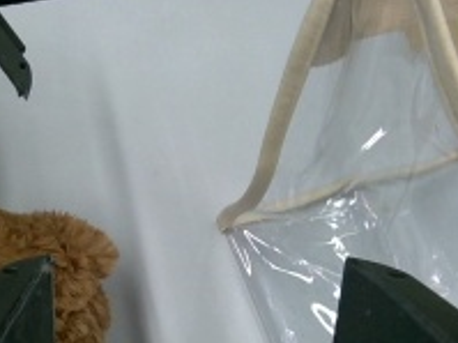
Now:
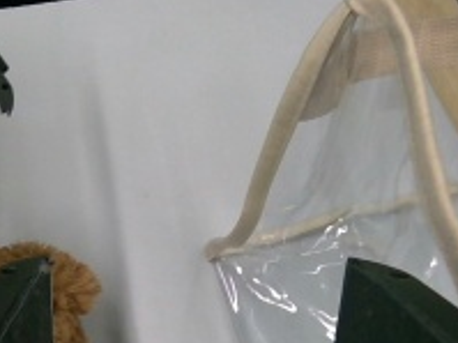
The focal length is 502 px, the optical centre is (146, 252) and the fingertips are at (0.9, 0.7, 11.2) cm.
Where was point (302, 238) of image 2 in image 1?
[312, 205]
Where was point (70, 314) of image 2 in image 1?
[91, 273]
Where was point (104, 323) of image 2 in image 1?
[123, 287]
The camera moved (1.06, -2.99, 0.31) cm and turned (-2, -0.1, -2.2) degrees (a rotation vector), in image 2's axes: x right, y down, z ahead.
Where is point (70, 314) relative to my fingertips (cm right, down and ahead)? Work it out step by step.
In image 1: (91, 273)
Lens distortion: small
Corrected for the turn = (91, 273) rotated by (2, 0.1, 2.2) degrees = (92, 253)
Shift in y = 253 − 314 = -61 px
Pixels from centre = 253 − 252 = 1 px
Depth = (focal length × move down − pixels from centre × move ahead) ÷ shift = (502 × (-2.99) − 1 × 0.31) ÷ (-61) = (-1500.98 − 0.31) ÷ (-61) = -1501.29 ÷ (-61) = 24.6 cm
Right of the camera = (x − centre x) × depth ÷ focal length = (70 − 146) × 24.6 ÷ 502 = -3.7 cm
Down from the camera = (y − centre y) × depth ÷ focal length = (314 − 252) × 24.6 ÷ 502 = 3.0 cm
Offset = (right, down, depth) − fingertips = (-3.7, 3.0, 24.6) − (0.9, 0.7, 11.2) = (-4.6, 2.3, 13.4) cm
Between the fingers? no
